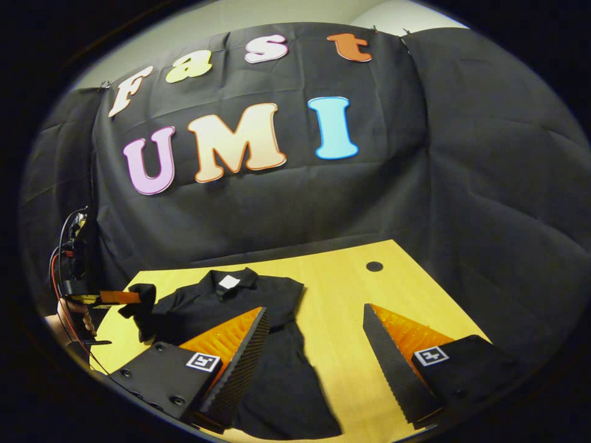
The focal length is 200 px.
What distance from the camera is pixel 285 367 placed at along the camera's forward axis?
0.284 meters

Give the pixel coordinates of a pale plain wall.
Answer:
(263, 12)

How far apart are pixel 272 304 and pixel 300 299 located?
2.96 inches

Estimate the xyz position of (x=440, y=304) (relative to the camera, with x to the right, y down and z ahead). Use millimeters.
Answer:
(352, 220, 359)

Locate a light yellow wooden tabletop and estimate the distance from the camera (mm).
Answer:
[343,295], 482 mm

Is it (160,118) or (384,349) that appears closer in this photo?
(384,349)

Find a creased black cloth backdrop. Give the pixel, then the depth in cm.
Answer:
[300,203], 80.4 cm

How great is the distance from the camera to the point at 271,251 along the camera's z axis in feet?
2.847

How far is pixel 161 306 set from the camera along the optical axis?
46.8 centimetres

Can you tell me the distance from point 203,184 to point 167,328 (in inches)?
23.47

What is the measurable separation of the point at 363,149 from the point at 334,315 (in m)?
0.700

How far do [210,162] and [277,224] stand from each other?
1.297ft

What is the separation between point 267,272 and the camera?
25.32 inches

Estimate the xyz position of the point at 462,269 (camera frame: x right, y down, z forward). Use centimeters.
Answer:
(78.7, 23.3, 69.5)

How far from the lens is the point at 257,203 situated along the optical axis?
0.787 metres

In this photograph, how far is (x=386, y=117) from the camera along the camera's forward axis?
0.706 metres

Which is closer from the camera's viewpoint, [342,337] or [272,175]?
[342,337]

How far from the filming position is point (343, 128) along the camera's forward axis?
716 millimetres

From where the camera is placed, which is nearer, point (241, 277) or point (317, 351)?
point (317, 351)

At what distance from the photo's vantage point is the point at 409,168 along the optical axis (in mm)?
805
